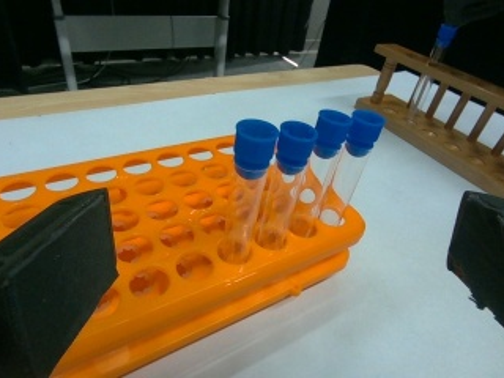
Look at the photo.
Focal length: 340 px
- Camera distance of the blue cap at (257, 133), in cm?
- Approximately 13 cm.
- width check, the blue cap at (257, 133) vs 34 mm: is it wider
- no
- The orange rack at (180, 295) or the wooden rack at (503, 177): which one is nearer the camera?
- It's the orange rack.
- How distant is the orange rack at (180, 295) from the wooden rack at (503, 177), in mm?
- My estimate is 352 mm.
